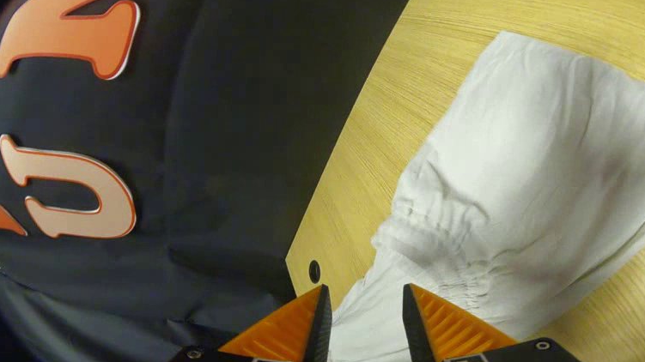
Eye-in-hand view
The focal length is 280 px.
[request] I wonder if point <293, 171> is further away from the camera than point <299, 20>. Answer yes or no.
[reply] Yes.
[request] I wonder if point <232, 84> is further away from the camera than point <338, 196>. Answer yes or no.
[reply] No.
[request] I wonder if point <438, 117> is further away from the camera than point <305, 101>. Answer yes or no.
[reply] No.
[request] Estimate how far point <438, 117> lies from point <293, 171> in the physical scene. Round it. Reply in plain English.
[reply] The distance separating point <293, 171> and point <438, 117> is roughly 0.32m.
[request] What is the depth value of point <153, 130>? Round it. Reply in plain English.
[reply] As far as I can tell, point <153, 130> is 0.36m from the camera.
